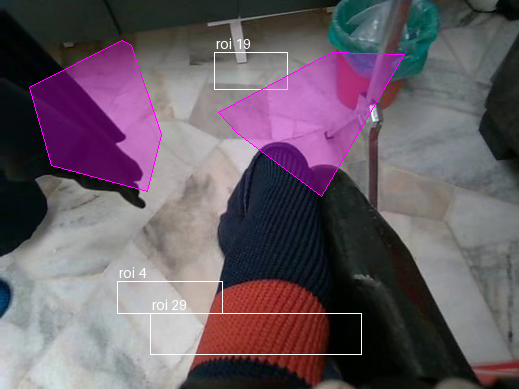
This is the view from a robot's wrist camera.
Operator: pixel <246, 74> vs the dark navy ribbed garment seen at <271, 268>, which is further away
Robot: Pixel <246, 74> is farther.
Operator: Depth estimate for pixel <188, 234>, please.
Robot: The depth is 88.8 cm.
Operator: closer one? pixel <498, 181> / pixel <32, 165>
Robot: Pixel <32, 165>, by the look of it.
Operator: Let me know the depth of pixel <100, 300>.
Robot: It's 81.9 cm away.
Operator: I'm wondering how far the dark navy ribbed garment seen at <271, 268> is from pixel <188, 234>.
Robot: I get 85.9 cm.
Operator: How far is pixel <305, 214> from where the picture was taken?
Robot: Roughly 6.7 cm from the viewpoint.
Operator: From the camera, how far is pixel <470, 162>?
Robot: That's 93.4 cm.
